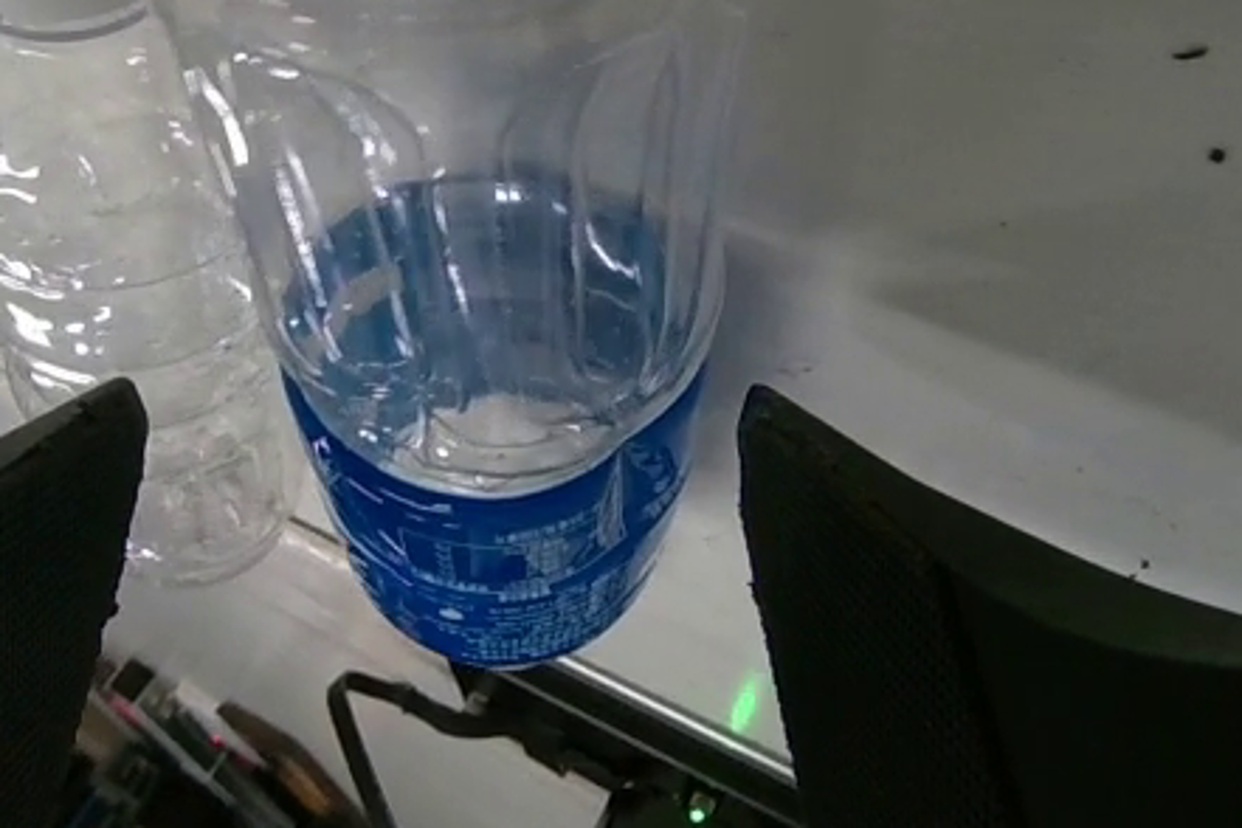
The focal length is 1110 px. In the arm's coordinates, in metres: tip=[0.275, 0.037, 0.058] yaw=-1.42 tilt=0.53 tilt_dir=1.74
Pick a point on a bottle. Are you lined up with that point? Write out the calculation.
Bottle: pixel (85, 237)
Where the gripper would land: (438, 407)
Offset right in the picture ~ -0.065 m
Offset up in the picture ~ -0.004 m
Picture right, in the arm's axes = (cos(yaw), sin(yaw)) = (cos(-1.42), sin(-1.42)) = (0.150, -0.989)
Picture up, in the arm's axes = (-sin(yaw), cos(yaw)) = (0.989, 0.150)
Move = offset right * picture right + offset up * picture up = -0.065 * (0.150, -0.989) + (-0.004) * (0.989, 0.150) = (-0.014, 0.064) m
Goal = tip + move = (0.275, 0.037) + (-0.014, 0.064) = (0.261, 0.101) m
Length of the move = sqrt((-0.014)**2 + 0.064**2) = 0.066 m
Lined up (within 0.02 m)? 0.066 >= 0.02, so no
